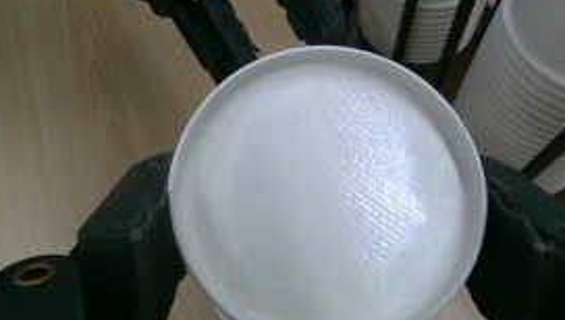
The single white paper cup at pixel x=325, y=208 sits 8.2 cm from the camera.
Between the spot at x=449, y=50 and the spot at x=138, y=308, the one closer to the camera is the spot at x=138, y=308.
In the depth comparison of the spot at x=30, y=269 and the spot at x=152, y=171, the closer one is the spot at x=30, y=269.
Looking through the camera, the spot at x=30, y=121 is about 30.8 cm away.
